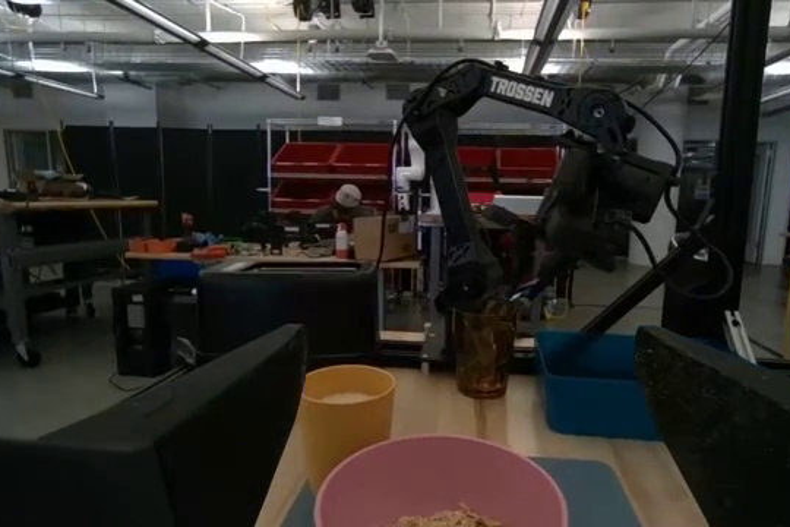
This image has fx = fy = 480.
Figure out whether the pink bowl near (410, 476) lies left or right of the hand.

left

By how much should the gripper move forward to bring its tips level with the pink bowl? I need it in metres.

0.178

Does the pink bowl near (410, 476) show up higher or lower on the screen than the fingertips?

lower

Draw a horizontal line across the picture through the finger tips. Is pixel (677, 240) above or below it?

above

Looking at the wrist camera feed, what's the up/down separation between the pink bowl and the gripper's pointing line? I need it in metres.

down 0.208

